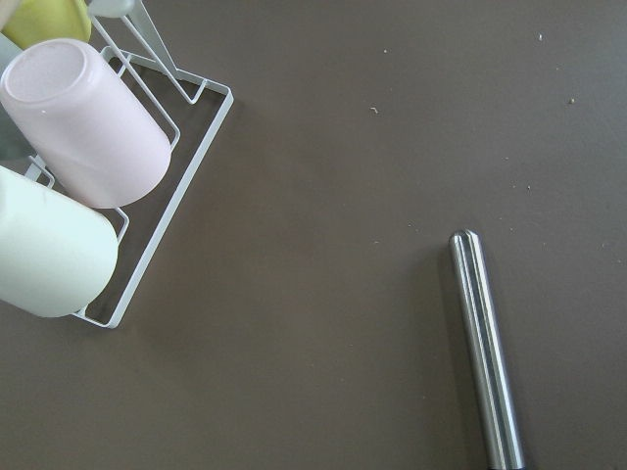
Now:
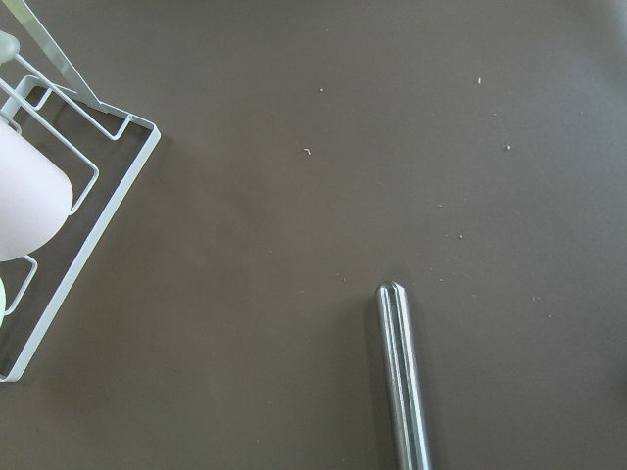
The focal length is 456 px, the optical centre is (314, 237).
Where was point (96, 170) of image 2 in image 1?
[178, 132]
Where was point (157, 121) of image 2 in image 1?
[230, 86]
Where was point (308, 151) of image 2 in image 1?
[375, 109]
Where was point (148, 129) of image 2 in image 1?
[222, 94]
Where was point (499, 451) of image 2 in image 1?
[574, 388]
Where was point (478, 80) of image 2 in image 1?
[539, 37]
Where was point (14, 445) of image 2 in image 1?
[116, 385]
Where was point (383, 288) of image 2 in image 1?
[457, 235]
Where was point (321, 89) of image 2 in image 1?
[385, 50]
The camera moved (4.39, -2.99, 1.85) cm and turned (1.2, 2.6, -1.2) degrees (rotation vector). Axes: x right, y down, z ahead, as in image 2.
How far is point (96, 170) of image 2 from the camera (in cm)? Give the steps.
Match in image 1: (178, 132)
Lens distortion: small
Corrected for the turn = (178, 132) rotated by (-1.2, -2.6, 1.2) degrees = (158, 137)
Shift in x = 158 - 96 = 62 px
Pixels from centre = 158 - 314 = -156 px
Depth = (focal length · move right - pixels from centre · move ahead) / shift = (456 · 4.39 - (-156) · 1.85) / 62 = (2001.84 - (-288.6)) / 62 = 2290.44 / 62 = 36.9 cm
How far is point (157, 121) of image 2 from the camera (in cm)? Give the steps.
Match in image 1: (230, 86)
Lens distortion: small
Corrected for the turn = (230, 86) rotated by (-1.2, -2.6, 1.2) degrees = (212, 93)
Shift in x = 212 - 157 = 55 px
Pixels from centre = 212 - 314 = -102 px
Depth = (focal length · move right - pixels from centre · move ahead) / shift = (456 · 4.39 - (-102) · 1.85) / 55 = (2001.84 - (-188.7)) / 55 = 2190.54 / 55 = 39.8 cm
